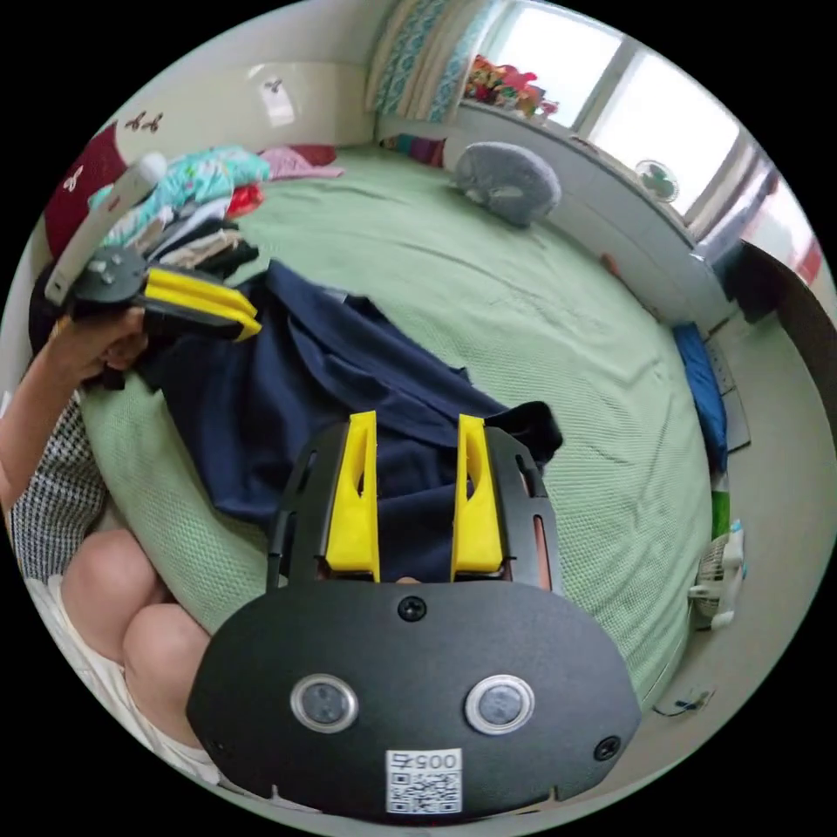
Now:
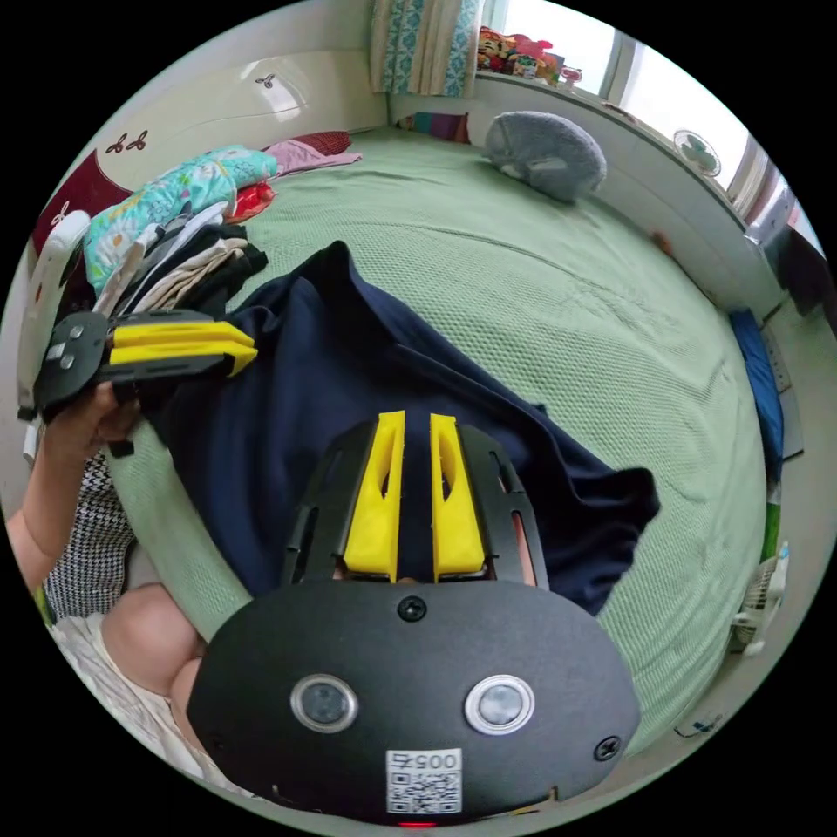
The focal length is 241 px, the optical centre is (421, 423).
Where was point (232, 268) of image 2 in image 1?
[229, 256]
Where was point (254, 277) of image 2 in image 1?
[246, 266]
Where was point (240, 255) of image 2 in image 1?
[236, 246]
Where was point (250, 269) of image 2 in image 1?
[244, 259]
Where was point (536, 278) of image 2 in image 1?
[475, 285]
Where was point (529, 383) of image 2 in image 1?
[456, 360]
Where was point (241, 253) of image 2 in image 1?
[237, 244]
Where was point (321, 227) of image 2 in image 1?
[303, 232]
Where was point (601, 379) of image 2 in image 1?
[520, 360]
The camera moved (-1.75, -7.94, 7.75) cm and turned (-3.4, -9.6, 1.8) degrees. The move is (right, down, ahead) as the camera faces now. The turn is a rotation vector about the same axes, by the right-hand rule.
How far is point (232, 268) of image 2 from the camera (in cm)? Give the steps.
Same point in image 1: (229, 256)
Lens distortion: too large to triangulate
Depth by eye: about 26.9 cm
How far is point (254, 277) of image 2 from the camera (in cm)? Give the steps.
Same point in image 1: (246, 266)
Lens distortion: too large to triangulate
Depth by eye: about 31.1 cm
